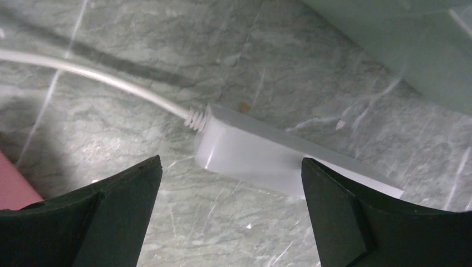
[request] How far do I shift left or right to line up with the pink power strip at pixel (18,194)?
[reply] Looks like 13.2 centimetres left.
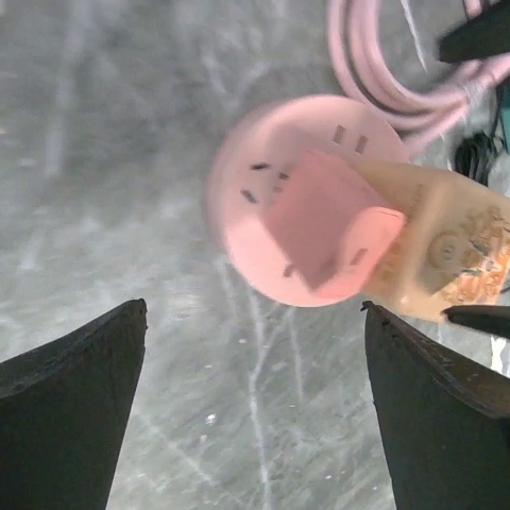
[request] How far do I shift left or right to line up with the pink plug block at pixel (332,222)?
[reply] Looks like 2.7 centimetres right.
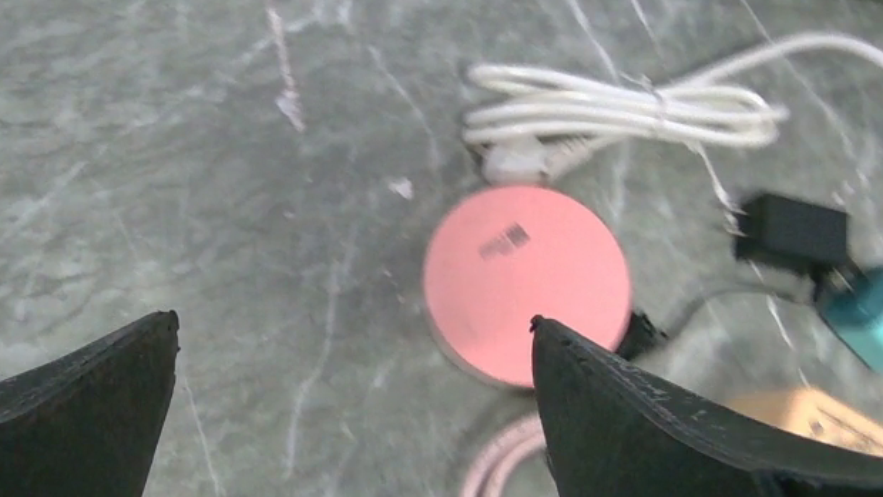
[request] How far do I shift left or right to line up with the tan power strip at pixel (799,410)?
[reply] Looks like 19.2 centimetres right.
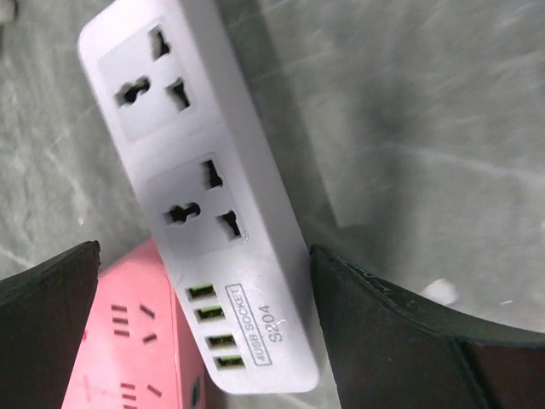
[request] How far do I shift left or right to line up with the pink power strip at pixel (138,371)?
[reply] Looks like 2.9 centimetres left.
